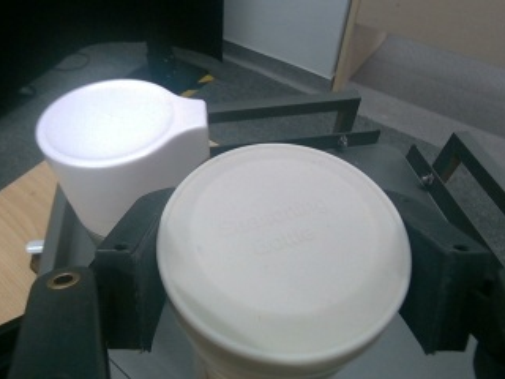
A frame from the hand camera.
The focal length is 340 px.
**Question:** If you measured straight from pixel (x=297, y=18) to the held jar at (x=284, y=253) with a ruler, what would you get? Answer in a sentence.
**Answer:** A string stretched from pixel (x=297, y=18) to the held jar at (x=284, y=253) would measure 167.9 cm.

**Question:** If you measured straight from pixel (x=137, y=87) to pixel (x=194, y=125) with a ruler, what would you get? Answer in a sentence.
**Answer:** A string stretched from pixel (x=137, y=87) to pixel (x=194, y=125) would measure 4.2 cm.

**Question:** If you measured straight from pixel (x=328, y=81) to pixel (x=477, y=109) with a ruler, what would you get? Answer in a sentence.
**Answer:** A string stretched from pixel (x=328, y=81) to pixel (x=477, y=109) would measure 72.8 cm.

